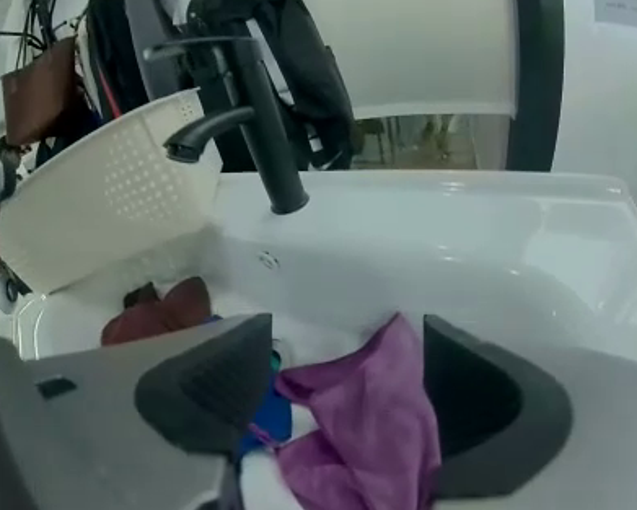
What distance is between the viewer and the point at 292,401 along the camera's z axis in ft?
0.823

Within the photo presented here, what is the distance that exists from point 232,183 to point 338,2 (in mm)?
854

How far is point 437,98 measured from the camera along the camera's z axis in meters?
0.720

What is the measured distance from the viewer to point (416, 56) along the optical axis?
639 millimetres

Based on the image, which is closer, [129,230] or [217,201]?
[129,230]

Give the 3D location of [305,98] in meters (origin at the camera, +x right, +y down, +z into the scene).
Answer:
(-0.032, -0.311, 0.429)

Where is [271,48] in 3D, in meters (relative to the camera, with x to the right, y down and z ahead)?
(-0.114, -0.432, 0.407)

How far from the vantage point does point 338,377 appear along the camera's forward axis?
23.9 centimetres

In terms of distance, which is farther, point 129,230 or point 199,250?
point 199,250

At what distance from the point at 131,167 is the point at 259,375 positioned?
22.1cm

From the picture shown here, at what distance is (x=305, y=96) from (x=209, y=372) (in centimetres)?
50.1

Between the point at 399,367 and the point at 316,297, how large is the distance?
104 millimetres

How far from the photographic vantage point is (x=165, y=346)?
6.3 centimetres

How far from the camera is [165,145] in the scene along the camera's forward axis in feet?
0.499

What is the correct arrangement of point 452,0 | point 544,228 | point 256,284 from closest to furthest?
point 544,228
point 256,284
point 452,0

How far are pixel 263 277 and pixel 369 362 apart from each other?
0.146 meters

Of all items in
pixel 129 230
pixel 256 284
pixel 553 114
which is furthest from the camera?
pixel 553 114

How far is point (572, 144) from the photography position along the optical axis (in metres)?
0.559

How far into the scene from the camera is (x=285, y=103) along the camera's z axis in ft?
1.435

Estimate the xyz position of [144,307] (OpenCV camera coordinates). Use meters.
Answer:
(-0.231, 0.077, 0.303)

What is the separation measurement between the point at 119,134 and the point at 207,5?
0.439 metres

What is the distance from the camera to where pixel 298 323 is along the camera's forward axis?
0.973 ft

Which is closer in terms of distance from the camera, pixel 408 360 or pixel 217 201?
pixel 408 360
